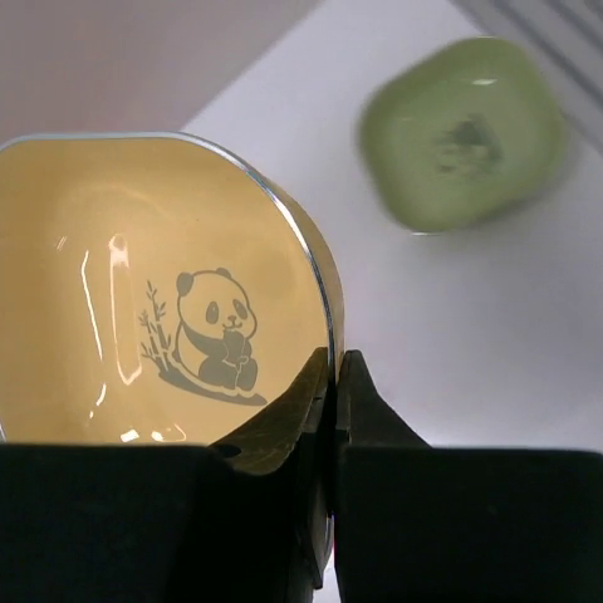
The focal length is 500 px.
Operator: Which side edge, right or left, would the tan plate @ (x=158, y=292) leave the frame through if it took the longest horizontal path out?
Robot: Right.
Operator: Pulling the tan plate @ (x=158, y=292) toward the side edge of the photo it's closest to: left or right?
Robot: Left.
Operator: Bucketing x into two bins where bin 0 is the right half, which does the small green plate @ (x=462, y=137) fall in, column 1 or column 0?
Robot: Column 0.
